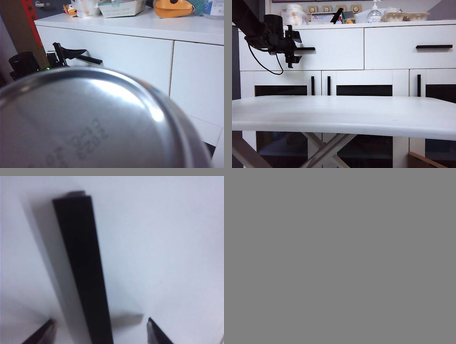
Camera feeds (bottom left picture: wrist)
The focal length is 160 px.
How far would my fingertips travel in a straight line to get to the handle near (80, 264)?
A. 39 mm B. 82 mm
A.
